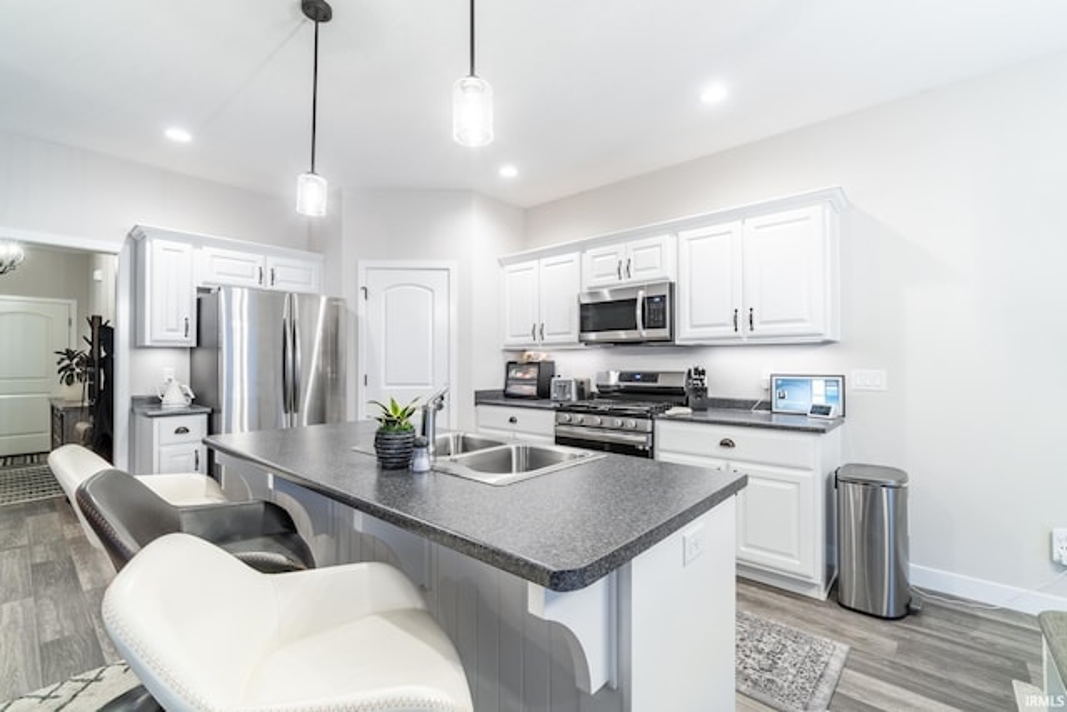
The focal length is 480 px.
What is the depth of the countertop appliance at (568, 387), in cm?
405.9
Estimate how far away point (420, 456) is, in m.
1.520
